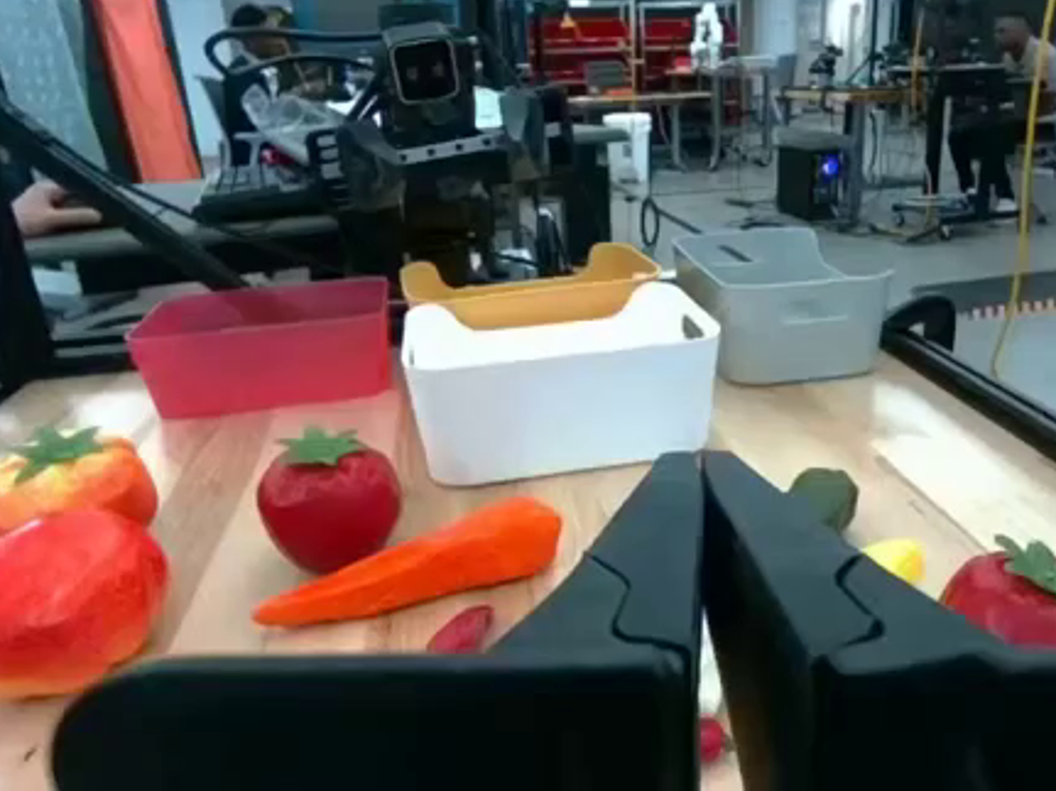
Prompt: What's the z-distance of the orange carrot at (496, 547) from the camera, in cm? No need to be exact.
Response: 38 cm

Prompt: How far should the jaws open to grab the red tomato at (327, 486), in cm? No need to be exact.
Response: 7 cm

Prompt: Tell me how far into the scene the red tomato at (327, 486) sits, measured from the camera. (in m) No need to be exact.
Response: 0.38 m

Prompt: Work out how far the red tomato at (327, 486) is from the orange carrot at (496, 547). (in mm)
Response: 86 mm

